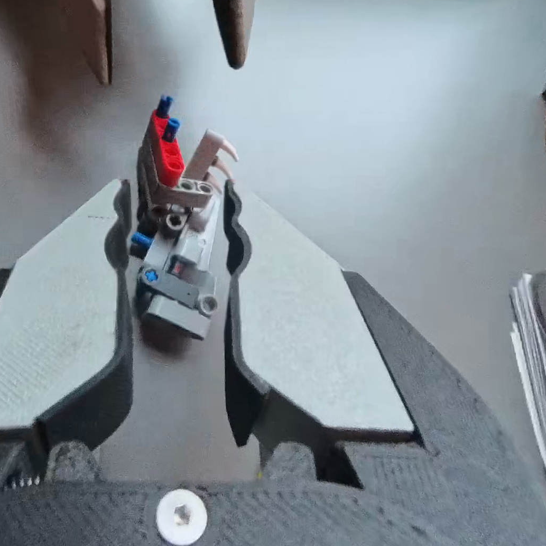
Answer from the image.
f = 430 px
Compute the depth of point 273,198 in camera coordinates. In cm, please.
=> The camera is 20.0 centimetres from point 273,198.
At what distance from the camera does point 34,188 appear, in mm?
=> That's 156 millimetres.
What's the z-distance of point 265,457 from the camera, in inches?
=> The camera is 6.0 inches from point 265,457.
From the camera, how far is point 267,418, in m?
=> 0.074 metres, roughly.
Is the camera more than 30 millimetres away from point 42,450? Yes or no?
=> Yes.
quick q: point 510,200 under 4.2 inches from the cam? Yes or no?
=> No.
